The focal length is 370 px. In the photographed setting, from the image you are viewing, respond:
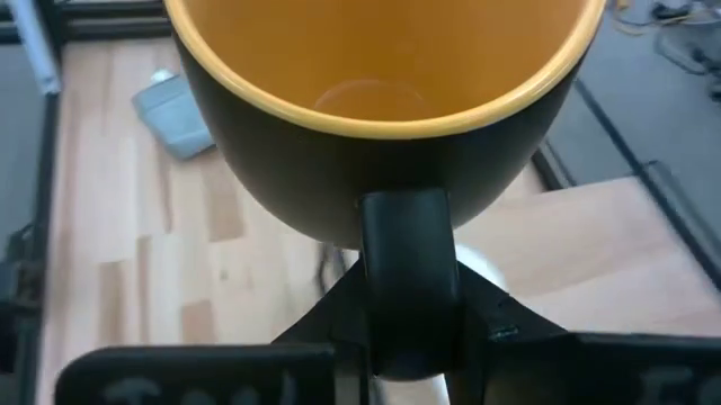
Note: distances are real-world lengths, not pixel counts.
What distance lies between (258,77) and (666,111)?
283.6 cm

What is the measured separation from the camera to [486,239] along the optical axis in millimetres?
387

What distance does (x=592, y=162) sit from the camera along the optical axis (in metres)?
1.90

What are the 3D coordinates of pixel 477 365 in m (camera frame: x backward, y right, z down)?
(-0.070, 0.022, 0.031)

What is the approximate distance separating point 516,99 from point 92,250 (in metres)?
0.55

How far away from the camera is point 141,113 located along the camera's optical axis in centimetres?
56.3

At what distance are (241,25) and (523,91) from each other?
96 millimetres

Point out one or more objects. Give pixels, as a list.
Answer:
- white mug (482, 268)

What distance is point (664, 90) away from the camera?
7.517ft

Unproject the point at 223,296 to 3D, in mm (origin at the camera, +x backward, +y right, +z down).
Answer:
(-462, -175, 117)

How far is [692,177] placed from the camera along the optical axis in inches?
77.10

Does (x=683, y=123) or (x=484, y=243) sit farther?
(x=683, y=123)

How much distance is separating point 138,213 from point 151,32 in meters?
0.36

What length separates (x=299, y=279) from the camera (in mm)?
487

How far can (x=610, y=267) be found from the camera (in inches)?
15.49

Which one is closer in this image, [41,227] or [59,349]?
[59,349]

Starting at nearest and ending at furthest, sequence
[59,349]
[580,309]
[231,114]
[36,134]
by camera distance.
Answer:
[231,114] → [580,309] → [59,349] → [36,134]

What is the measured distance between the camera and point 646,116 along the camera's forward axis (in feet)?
7.05
